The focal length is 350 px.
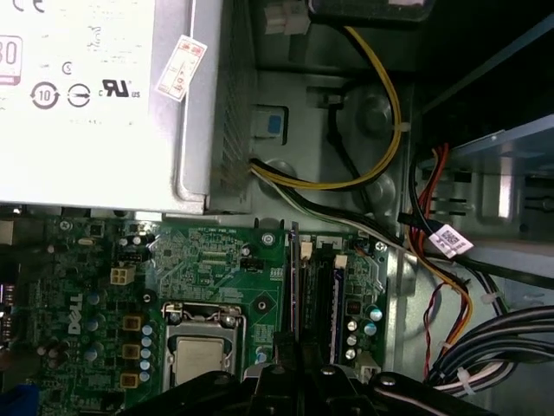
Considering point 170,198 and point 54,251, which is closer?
point 170,198

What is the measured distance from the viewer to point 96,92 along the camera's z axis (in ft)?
0.267

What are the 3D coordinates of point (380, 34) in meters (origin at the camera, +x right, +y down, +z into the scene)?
(0.052, -0.088, 0.169)

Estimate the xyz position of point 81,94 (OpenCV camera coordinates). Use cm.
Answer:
(-4.6, -2.8, 8.1)

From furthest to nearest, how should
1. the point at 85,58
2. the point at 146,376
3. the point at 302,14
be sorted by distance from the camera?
the point at 146,376, the point at 302,14, the point at 85,58

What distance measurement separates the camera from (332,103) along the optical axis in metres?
0.230

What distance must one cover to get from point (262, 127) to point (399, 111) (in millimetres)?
91

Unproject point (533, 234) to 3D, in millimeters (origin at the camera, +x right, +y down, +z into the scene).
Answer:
(173, 15, 228)

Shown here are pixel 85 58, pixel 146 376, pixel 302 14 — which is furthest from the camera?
pixel 146 376

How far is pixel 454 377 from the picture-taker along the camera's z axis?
16.3cm

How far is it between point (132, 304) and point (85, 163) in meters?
0.162

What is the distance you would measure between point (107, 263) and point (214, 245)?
70 millimetres

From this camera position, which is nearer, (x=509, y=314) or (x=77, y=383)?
(x=509, y=314)

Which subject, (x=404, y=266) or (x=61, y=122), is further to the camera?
(x=404, y=266)

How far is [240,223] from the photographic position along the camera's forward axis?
22.8 centimetres

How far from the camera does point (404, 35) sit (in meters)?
0.166

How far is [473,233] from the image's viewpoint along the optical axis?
0.229 metres

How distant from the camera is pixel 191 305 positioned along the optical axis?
0.720ft

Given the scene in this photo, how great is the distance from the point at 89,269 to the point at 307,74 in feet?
0.637

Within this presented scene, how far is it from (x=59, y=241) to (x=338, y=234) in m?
0.182

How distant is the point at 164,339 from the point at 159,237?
0.212 feet

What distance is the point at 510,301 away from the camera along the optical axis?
238mm

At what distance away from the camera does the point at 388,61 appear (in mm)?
203
